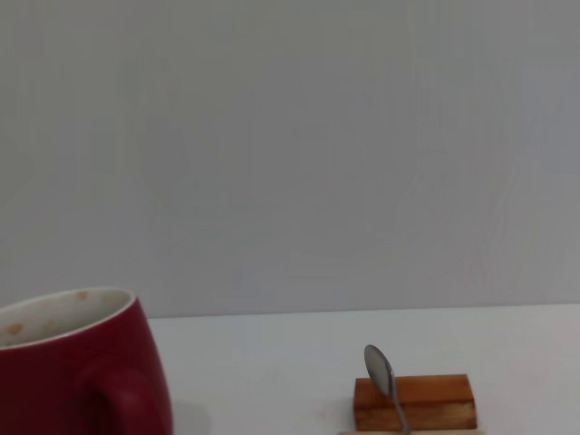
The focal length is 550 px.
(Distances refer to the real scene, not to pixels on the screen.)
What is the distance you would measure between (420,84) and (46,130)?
0.313m

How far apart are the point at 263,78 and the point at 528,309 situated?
0.269 meters

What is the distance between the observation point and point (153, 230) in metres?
0.481

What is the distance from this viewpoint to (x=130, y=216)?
0.482m

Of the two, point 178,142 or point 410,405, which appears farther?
point 178,142

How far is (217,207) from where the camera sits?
1.514 ft

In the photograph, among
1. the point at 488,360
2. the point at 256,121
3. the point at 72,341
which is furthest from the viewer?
the point at 256,121

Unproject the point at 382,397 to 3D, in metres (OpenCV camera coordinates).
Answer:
(0.045, 0.093, 0.286)

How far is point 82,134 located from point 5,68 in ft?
0.275

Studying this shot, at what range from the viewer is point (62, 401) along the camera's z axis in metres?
0.222

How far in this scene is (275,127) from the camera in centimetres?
43.1

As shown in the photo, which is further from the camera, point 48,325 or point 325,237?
point 325,237

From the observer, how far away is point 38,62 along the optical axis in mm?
456

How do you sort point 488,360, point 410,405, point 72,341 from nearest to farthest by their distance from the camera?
point 72,341 → point 410,405 → point 488,360

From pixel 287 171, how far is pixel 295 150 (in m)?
0.018

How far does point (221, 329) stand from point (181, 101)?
0.189 meters

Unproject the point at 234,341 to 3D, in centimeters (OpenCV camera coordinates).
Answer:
(-4.9, 9.6, 43.2)

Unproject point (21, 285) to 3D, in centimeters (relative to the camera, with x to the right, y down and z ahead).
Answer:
(-26.2, 6.3, 52.9)

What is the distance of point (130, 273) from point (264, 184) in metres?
0.154

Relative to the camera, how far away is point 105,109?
0.456 m

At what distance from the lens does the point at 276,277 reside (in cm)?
46.8

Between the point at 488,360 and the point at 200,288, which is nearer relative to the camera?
the point at 488,360

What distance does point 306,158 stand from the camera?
1.421ft
